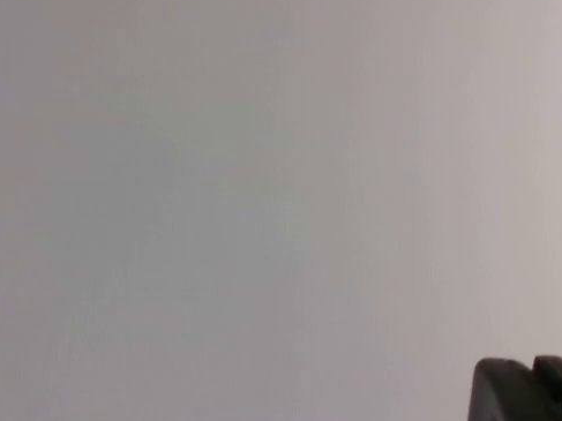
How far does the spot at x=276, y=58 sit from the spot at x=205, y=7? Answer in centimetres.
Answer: Just about 6.1 cm.
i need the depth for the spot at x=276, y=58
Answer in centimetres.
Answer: Its depth is about 51.1 cm.
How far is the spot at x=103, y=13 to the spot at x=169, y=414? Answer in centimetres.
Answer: ~29.0 cm
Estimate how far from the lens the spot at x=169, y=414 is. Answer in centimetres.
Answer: Approximately 50.5 cm.
